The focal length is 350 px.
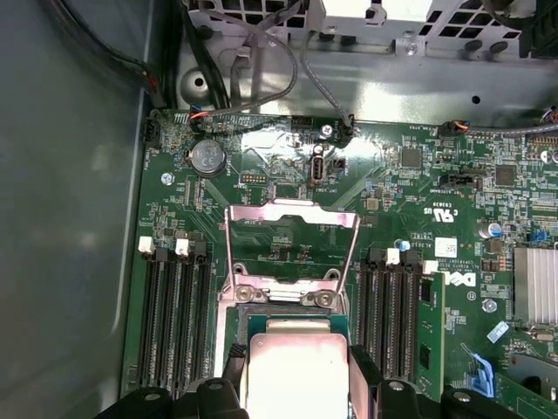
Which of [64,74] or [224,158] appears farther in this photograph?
[224,158]

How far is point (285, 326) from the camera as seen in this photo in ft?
0.501

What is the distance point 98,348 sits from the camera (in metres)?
0.177

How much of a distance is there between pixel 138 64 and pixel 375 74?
148 mm

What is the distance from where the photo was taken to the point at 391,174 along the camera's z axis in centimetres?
20.9

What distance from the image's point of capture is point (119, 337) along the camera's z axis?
0.640 feet

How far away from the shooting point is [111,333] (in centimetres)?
18.8

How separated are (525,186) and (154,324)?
236 mm

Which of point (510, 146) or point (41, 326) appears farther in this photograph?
point (510, 146)

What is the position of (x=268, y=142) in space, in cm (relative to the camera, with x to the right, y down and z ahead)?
(-0.6, -4.3, 21.1)

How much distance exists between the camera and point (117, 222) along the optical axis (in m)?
0.189

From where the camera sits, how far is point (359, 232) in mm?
206

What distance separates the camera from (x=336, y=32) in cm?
14.2

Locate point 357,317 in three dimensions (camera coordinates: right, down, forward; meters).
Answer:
(0.045, 0.060, 0.199)

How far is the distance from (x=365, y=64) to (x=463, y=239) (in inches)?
5.10

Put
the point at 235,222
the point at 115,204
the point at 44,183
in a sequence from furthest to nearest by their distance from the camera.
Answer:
the point at 235,222 → the point at 115,204 → the point at 44,183

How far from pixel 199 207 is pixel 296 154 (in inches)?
2.63
